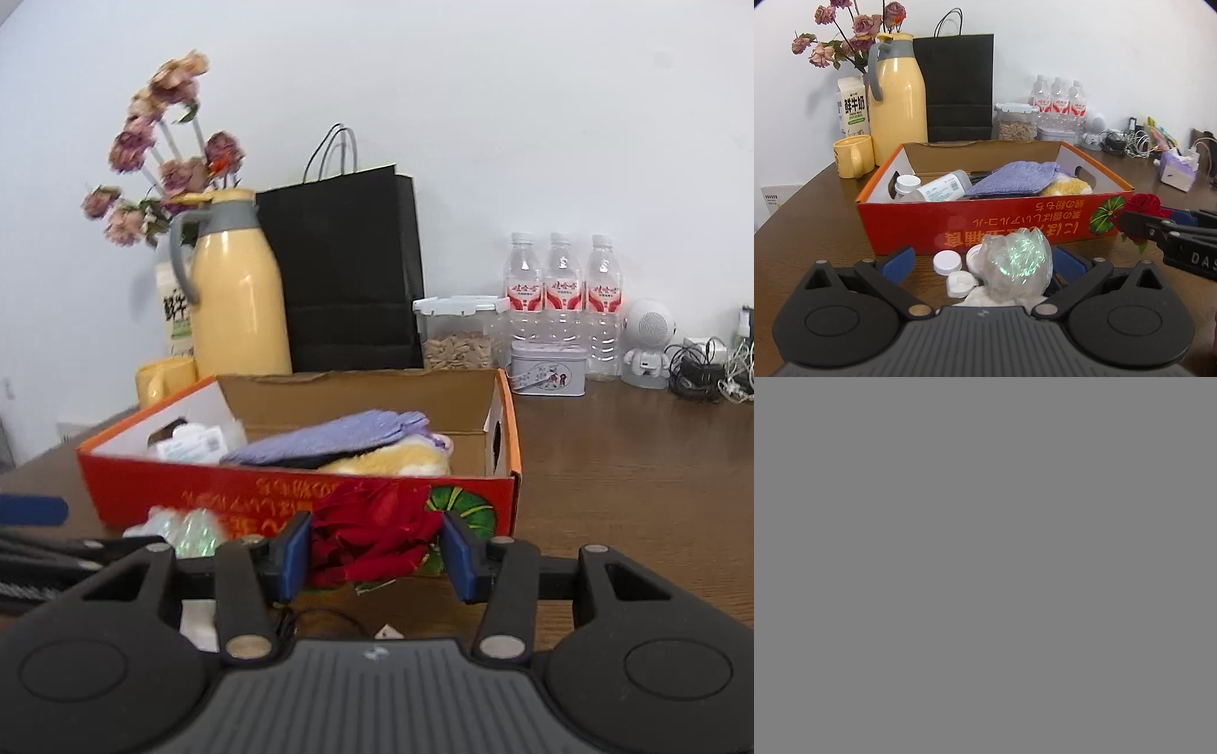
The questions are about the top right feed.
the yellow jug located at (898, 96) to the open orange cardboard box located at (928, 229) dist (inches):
13
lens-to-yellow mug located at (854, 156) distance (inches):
14
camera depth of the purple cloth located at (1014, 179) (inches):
11
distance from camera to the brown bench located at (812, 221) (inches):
11
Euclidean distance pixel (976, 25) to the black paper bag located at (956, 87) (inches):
10
